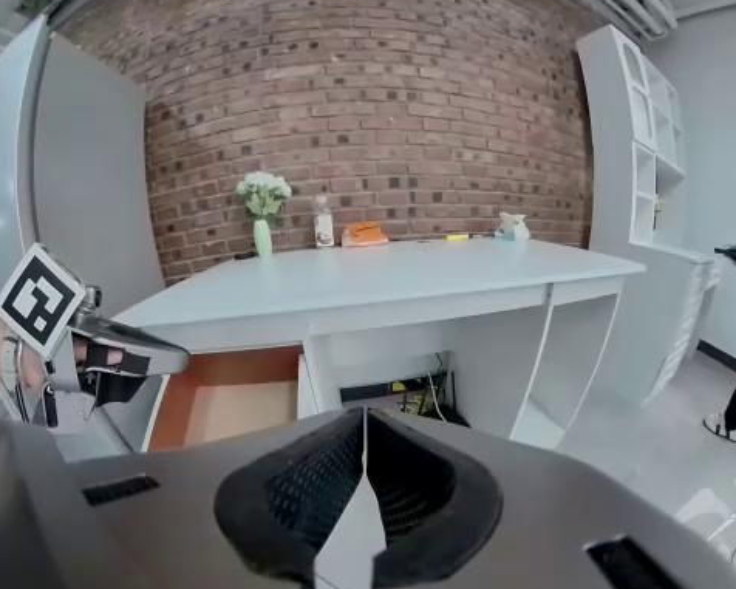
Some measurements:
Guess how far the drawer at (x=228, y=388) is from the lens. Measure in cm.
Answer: 45.2 centimeters
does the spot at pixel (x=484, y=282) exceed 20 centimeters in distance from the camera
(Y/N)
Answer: Y
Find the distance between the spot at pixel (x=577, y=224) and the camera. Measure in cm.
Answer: 101.2 centimeters
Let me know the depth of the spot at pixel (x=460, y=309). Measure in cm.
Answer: 41.1 centimeters
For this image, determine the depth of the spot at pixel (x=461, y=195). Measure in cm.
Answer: 89.5 centimeters
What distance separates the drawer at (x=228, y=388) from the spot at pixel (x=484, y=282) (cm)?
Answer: 55.3 centimeters
